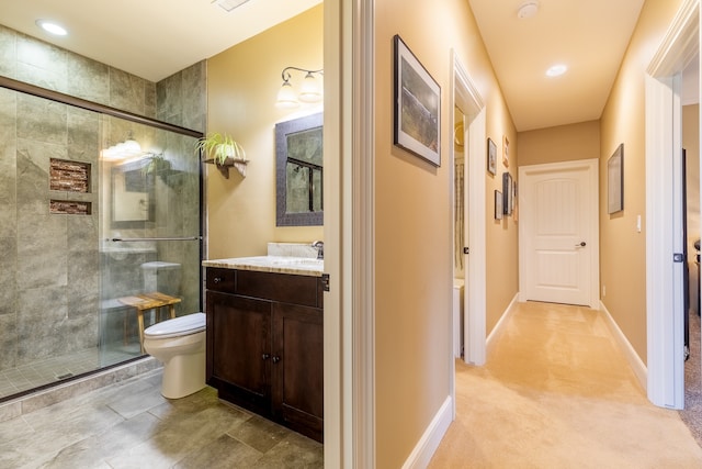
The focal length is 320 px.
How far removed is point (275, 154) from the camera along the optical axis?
2521mm

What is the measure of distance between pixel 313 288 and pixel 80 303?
2546mm

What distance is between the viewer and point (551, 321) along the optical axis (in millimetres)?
3820

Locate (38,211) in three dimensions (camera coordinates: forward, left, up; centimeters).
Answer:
(261, 252, 19)

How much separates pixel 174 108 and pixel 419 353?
323 centimetres

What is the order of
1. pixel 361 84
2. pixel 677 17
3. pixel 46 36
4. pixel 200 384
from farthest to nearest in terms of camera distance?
1. pixel 46 36
2. pixel 200 384
3. pixel 677 17
4. pixel 361 84

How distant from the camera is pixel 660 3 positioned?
6.15ft

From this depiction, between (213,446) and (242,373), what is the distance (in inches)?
13.8

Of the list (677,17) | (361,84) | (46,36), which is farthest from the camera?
(46,36)

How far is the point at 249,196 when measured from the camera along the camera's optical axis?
2691mm

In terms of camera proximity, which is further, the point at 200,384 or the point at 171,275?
the point at 171,275

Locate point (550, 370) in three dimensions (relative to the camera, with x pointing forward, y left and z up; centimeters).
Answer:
(247, -152, -104)

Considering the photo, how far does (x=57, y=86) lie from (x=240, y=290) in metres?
2.56

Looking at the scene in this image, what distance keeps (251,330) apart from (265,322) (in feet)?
0.43

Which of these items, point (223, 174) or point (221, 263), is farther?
point (223, 174)

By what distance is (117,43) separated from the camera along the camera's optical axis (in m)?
2.67

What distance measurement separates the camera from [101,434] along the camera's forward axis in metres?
1.69

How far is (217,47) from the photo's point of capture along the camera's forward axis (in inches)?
109

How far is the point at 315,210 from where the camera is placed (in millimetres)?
2309

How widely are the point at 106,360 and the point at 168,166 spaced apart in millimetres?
1685

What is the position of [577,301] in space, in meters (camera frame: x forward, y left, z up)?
(4.59, -3.22, -0.95)

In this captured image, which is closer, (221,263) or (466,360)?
(221,263)

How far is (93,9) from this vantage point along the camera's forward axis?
2.27 metres
